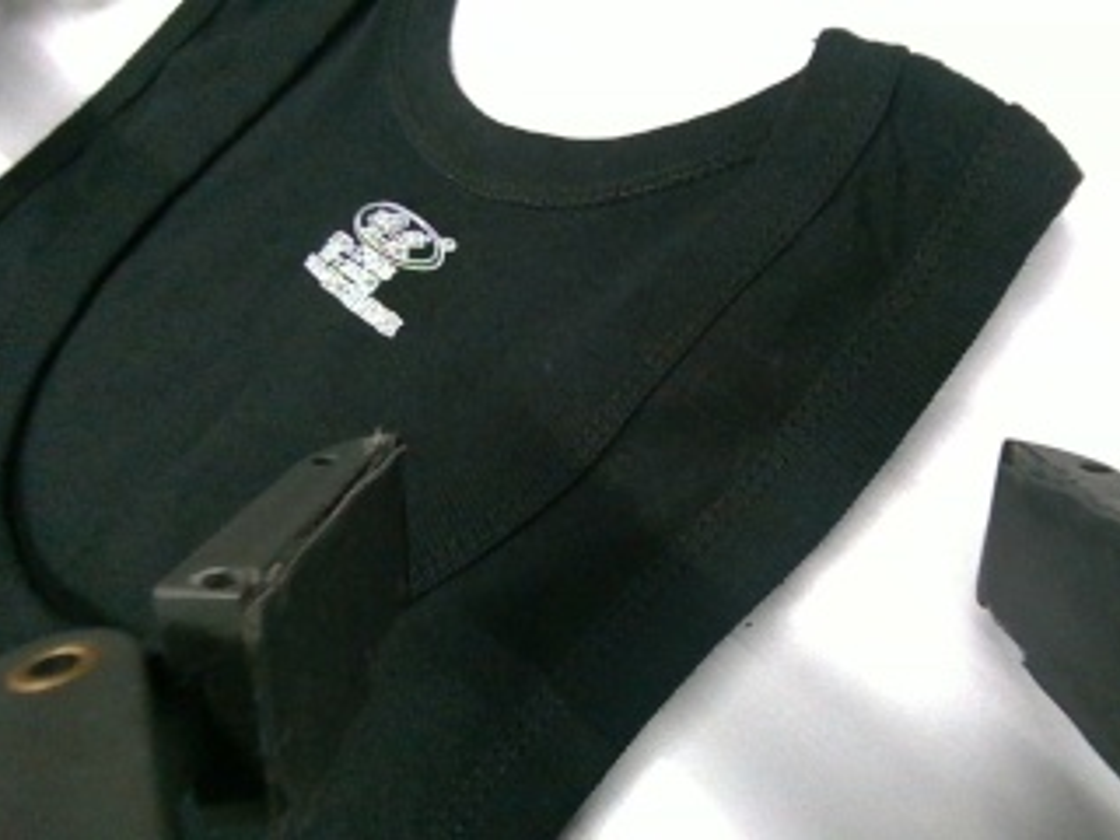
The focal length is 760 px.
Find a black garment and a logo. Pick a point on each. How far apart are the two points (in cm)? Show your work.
Black garment: at (698, 309), depth ≈ 12.8 cm
Logo: at (390, 243), depth ≈ 15.1 cm
Difference in the image plane ≈ 6.1 cm
Depth difference = 15.1 - 12.8 = 2.3 cm
Straight-line distance = √(difference in the image plane² + depth difference²) = √(6.1² + 2.3²) = 6.5 cm
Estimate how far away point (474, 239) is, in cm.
14.6
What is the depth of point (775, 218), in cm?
13.0
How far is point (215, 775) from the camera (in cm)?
6.4
